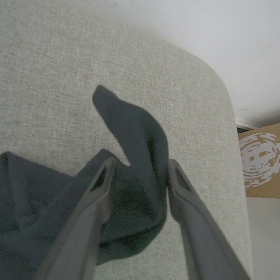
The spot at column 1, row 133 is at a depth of 12.7 centimeters.
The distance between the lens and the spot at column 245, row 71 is 47.3 centimeters.
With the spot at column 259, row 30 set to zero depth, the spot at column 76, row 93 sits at -18.2 centimeters.
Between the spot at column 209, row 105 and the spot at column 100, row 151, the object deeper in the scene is the spot at column 209, row 105.
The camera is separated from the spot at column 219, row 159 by 24.5 centimeters.
